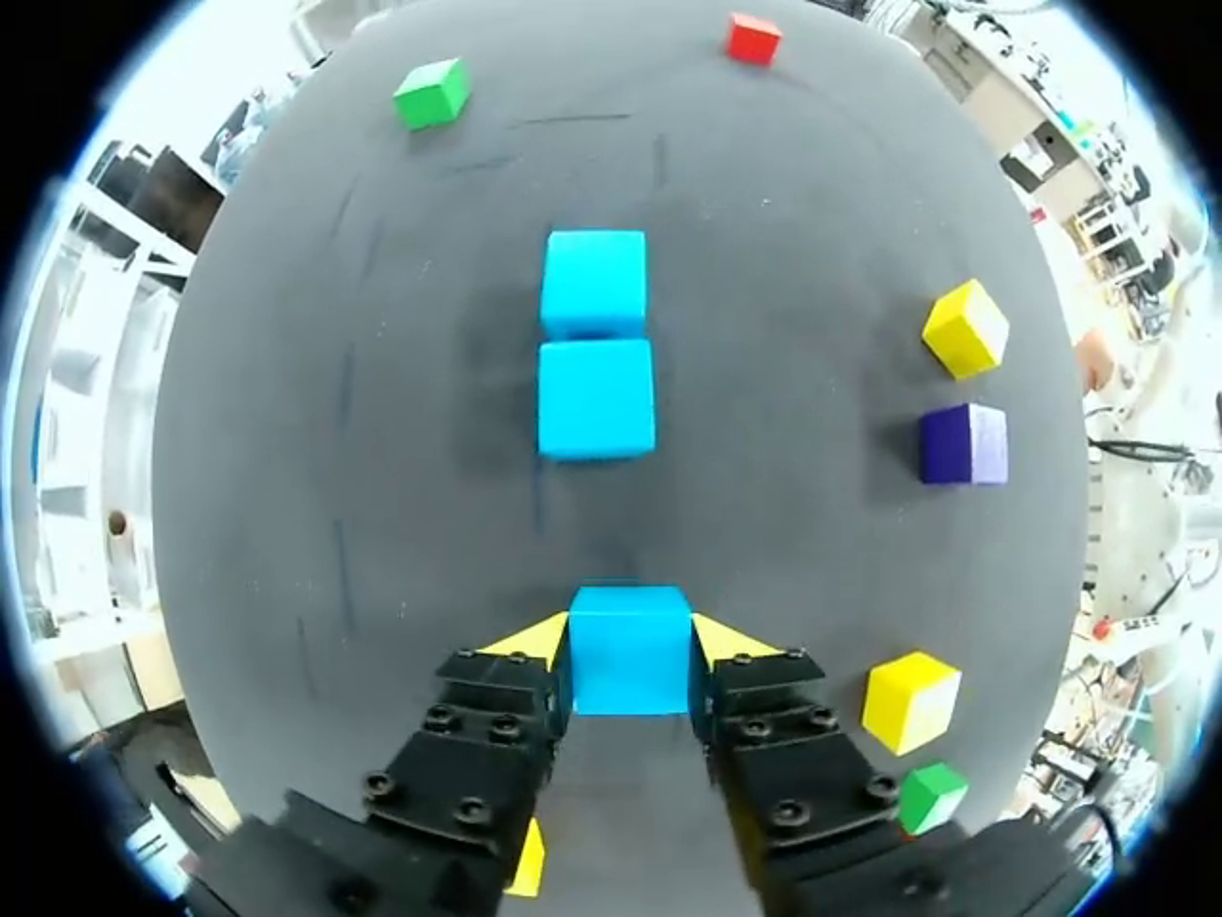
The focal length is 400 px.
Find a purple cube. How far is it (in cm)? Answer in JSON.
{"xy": [965, 449], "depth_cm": 11.2}
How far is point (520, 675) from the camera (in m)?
0.069
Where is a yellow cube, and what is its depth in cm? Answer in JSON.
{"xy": [909, 692], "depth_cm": 10.4}
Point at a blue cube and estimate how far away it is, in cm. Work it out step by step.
Pixel: (596, 383)
Edges: (597, 342), (597, 459)
Span in the image = 459 − 342 = 117 px
Real span ≈ 3.2 cm
Distance from the camera = focal length × real span / span in the image = 400 × 3.2 / 117 = 10.9 cm
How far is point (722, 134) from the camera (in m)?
0.145
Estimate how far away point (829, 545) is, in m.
0.133
